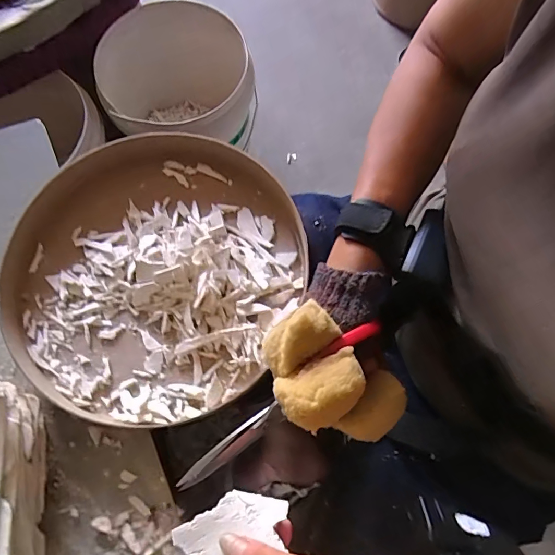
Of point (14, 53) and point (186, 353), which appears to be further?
point (14, 53)

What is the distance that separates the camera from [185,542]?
0.864 ft

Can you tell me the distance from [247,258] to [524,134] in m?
0.28

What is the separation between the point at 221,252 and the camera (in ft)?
1.42

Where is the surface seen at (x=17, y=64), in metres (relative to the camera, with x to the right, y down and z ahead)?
(-0.446, -0.365, 0.722)

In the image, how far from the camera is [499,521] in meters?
0.39

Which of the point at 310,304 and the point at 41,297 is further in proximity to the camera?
the point at 41,297

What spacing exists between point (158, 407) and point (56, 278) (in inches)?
7.04

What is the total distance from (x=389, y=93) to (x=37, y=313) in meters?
0.40

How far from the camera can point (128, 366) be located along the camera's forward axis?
1.365 feet

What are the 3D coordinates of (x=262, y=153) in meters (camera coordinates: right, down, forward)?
(-0.036, -0.296, 0.999)

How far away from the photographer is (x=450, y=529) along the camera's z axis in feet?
0.87

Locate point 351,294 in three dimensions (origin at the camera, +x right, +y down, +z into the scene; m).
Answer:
(0.054, 0.013, 0.306)

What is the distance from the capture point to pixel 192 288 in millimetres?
426

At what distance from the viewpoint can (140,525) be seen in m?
0.37

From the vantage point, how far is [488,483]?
385 mm

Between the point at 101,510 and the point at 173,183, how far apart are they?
1.116ft

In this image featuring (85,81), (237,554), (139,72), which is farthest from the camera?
(139,72)

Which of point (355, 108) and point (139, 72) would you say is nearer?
point (139, 72)

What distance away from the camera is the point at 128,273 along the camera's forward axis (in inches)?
17.00

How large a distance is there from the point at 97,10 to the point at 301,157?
521 millimetres

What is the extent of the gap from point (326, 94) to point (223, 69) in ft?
0.90

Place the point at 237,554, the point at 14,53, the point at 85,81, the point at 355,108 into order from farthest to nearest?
the point at 355,108 → the point at 85,81 → the point at 14,53 → the point at 237,554
